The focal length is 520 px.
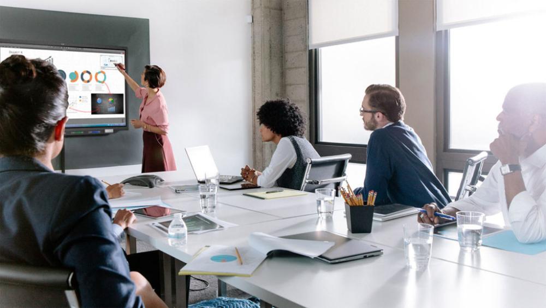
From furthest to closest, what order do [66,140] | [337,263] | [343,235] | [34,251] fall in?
1. [66,140]
2. [343,235]
3. [337,263]
4. [34,251]

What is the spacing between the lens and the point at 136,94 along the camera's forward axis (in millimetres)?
5105

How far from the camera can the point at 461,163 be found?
14.7 feet

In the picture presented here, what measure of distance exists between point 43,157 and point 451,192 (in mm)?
4049

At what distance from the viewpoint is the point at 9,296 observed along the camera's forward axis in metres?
1.18

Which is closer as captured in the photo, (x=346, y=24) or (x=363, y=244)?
(x=363, y=244)

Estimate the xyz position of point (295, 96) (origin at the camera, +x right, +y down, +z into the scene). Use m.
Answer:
(0.26, -0.69, 6.18)

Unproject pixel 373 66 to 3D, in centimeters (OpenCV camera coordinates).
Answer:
(103, -90, 534)

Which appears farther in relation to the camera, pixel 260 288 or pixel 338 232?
pixel 338 232

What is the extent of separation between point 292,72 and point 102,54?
2.21m

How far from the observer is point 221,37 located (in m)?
5.95

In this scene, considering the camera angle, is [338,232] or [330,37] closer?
[338,232]

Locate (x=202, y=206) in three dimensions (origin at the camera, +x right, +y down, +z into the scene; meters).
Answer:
(-0.33, 0.25, 2.44)

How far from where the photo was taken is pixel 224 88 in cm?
602

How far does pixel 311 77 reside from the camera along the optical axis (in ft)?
19.8

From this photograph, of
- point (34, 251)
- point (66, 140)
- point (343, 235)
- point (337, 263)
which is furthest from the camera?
point (66, 140)

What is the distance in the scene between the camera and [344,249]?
5.31ft

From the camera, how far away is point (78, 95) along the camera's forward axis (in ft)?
16.0

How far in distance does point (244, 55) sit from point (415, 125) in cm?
236

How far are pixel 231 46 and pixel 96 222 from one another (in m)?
5.08

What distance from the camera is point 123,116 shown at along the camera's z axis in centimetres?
519

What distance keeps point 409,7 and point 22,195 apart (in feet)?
13.8

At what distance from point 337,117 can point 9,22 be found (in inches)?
134
